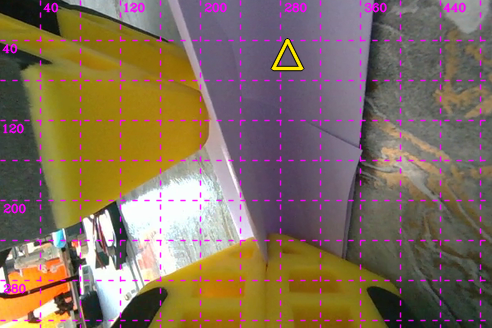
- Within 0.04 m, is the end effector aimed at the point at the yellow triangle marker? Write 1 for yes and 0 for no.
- 0
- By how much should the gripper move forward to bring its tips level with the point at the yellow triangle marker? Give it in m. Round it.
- 0.01 m.
